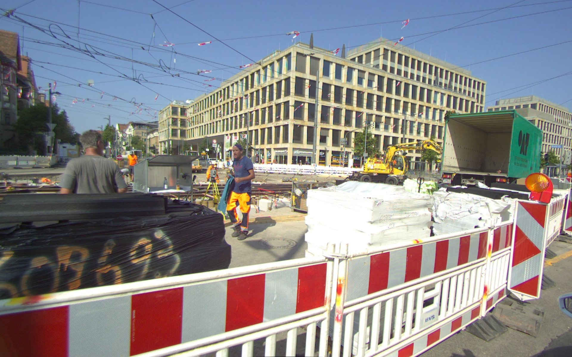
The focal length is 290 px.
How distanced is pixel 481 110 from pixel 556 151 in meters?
15.7

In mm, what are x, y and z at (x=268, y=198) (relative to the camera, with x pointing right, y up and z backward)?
(-793, -721, -12055)

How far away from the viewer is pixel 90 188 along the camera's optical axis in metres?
2.99

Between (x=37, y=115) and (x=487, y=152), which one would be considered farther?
(x=37, y=115)

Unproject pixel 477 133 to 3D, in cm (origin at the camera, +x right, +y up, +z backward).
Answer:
(1089, 261, -1687)

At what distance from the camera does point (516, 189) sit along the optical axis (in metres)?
3.59

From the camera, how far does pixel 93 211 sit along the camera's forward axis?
301 cm

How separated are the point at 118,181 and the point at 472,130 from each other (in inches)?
707

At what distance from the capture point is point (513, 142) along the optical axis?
12069 mm

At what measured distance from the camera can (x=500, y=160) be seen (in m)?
17.0

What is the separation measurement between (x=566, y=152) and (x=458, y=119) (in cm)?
1407

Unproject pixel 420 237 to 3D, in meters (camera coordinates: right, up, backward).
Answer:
(3.00, -1.24, -6.63)

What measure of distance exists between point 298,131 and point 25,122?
147 ft

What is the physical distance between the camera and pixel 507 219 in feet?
11.0

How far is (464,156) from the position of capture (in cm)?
1572

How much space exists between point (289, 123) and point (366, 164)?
2131 cm

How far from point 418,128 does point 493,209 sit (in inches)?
2729

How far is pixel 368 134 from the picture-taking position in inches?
1870

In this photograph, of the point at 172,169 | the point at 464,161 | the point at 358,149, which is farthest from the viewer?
the point at 358,149

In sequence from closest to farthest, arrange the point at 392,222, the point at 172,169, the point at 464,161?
1. the point at 392,222
2. the point at 172,169
3. the point at 464,161

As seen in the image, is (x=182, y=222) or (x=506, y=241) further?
(x=182, y=222)

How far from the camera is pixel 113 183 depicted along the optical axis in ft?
10.2

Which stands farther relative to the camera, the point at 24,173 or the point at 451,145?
the point at 24,173
